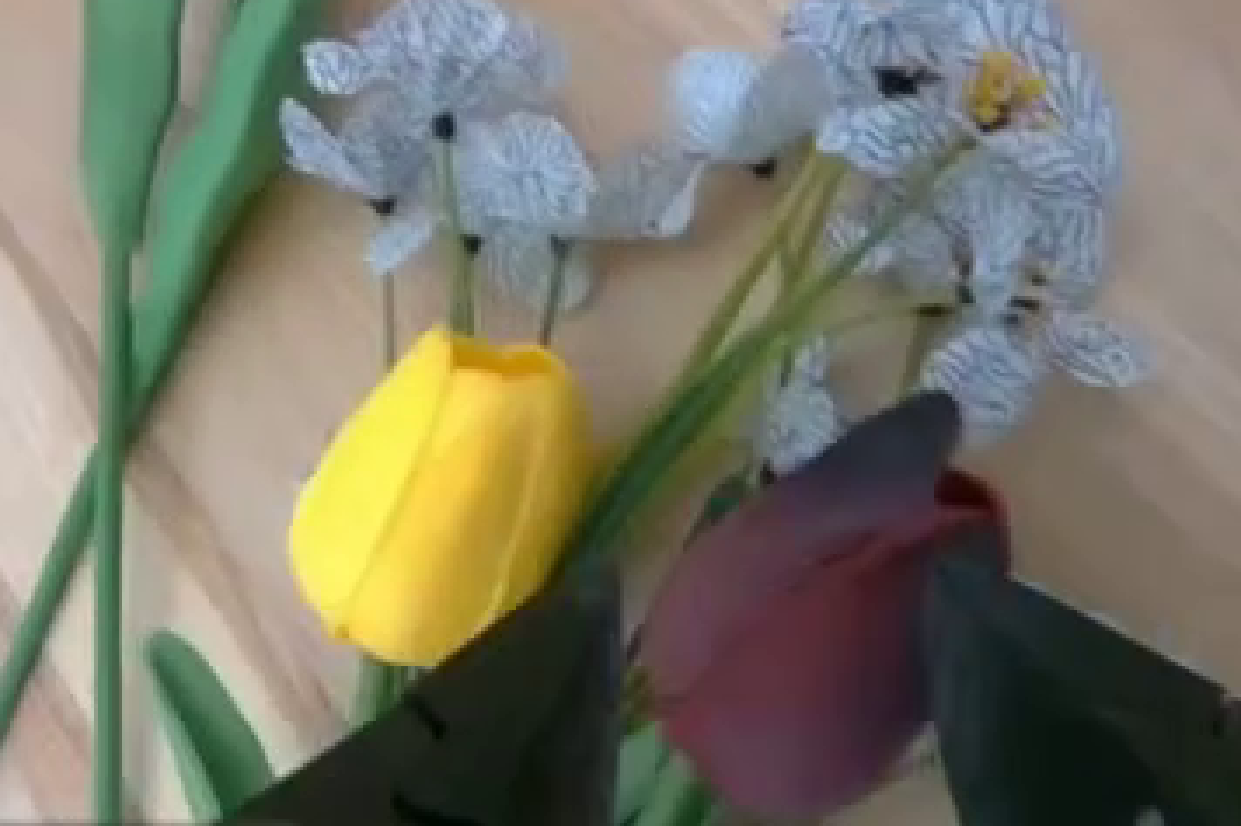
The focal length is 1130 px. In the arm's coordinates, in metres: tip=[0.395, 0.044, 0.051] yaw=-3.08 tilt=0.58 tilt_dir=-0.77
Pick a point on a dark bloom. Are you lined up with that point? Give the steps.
Dark bloom: at (803, 639)
Going straight down, the gripper lands at: (797, 590)
Offset right in the picture ≈ 0.001 m
Offset up in the picture ≈ -0.005 m
Picture right, in the arm's axes = (cos(yaw), sin(yaw)) = (cos(-3.08), sin(-3.08)) = (-0.998, -0.062)
Picture up, in the arm's axes = (-sin(yaw), cos(yaw)) = (0.062, -0.998)
Move = offset right × picture right + offset up × picture up = 0.001 × (-0.998, -0.062) + (-0.005) × (0.062, -0.998) = (-0.001, 0.005) m
Target = tip + move = (0.395, 0.044) + (-0.001, 0.005) = (0.394, 0.049) m
Length of the move = √((-0.001)² + 0.005²) = 0.005 m
Lined up (within 0.02 m)? 0.005 < 0.02, so yes
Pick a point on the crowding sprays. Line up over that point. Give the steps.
Crowding sprays: at (956, 106)
Going straight down, the gripper lands at: (797, 590)
Offset right in the picture ≈ 0.011 m
Offset up in the picture ≈ 0.062 m
Picture right, in the arm's axes = (cos(yaw), sin(yaw)) = (cos(-3.08), sin(-3.08)) = (-0.998, -0.062)
Picture up, in the arm's axes = (-sin(yaw), cos(yaw)) = (0.062, -0.998)
Move = offset right × picture right + offset up × picture up = 0.011 × (-0.998, -0.062) + 0.062 × (0.062, -0.998) = (-0.007, -0.063) m
Target = tip + move = (0.395, 0.044) + (-0.007, -0.063) = (0.388, -0.019) m
Length of the move = √((-0.007)² + (-0.063)²) = 0.063 m
Lined up before the move (within 0.02 m)? 0.063 ≥ 0.02, so no
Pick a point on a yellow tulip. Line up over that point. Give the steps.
Yellow tulip: at (440, 500)
Going straight down, the gripper lands at: (797, 590)
Offset right in the picture ≈ -0.048 m
Offset up in the picture ≈ 0.009 m
Picture right, in the arm's axes = (cos(yaw), sin(yaw)) = (cos(-3.08), sin(-3.08)) = (-0.998, -0.062)
Picture up, in the arm's axes = (-sin(yaw), cos(yaw)) = (0.062, -0.998)
Move = offset right × picture right + offset up × picture up = -0.048 × (-0.998, -0.062) + 0.009 × (0.062, -0.998) = (0.048, -0.006) m
Target = tip + move = (0.395, 0.044) + (0.048, -0.006) = (0.443, 0.038) m
Length of the move = √(0.048² + (-0.006)²) = 0.048 m
Lined up before the move (within 0.02 m)? 0.048 ≥ 0.02, so no
